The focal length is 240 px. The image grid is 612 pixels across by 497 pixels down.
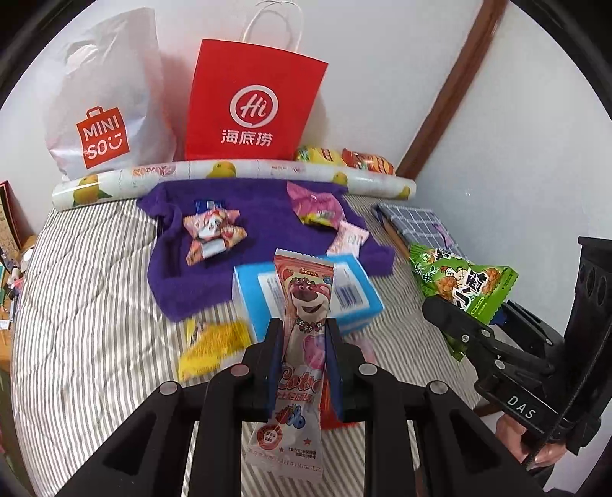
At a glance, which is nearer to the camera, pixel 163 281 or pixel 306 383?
pixel 306 383

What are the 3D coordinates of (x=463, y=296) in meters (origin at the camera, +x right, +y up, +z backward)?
(0.108, -0.021, -0.130)

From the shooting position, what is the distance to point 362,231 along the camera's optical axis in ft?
1.298

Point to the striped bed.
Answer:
(88, 306)

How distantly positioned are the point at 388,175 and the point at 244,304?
20.85 inches

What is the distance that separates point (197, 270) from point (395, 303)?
0.978ft

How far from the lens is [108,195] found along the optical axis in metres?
0.277

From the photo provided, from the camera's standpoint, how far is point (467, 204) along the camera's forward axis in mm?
574

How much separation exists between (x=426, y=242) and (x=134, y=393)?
565 mm

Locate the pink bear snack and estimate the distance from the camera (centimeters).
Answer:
(304, 325), 10.8 centimeters

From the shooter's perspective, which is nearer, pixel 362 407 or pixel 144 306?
pixel 362 407

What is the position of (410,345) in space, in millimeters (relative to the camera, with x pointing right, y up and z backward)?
(162, -118, -309)

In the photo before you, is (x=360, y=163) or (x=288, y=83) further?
(x=360, y=163)

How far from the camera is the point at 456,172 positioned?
584mm

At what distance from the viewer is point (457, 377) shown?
0.296m

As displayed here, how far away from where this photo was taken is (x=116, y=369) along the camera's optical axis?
16.9 cm

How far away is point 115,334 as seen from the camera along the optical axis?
0.624ft

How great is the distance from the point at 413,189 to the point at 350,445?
652mm

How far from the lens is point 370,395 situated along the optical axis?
66mm
